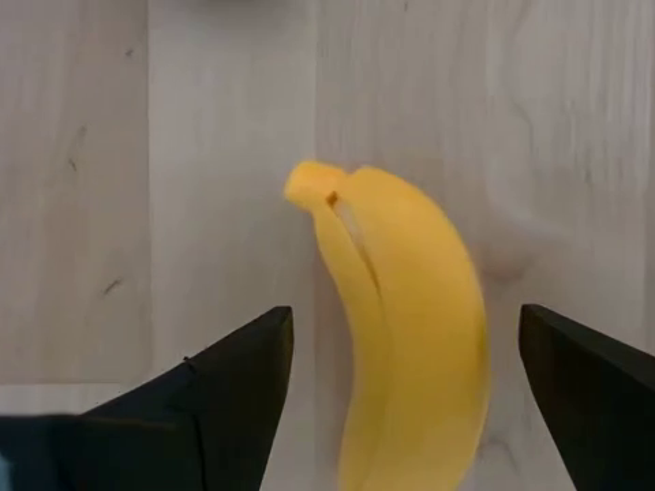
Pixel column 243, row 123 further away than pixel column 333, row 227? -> Yes
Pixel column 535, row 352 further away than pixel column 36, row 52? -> No
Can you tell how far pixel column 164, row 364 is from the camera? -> Around 12.8 cm
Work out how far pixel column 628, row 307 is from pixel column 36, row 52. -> Around 18.0 cm
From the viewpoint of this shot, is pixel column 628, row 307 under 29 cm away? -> Yes
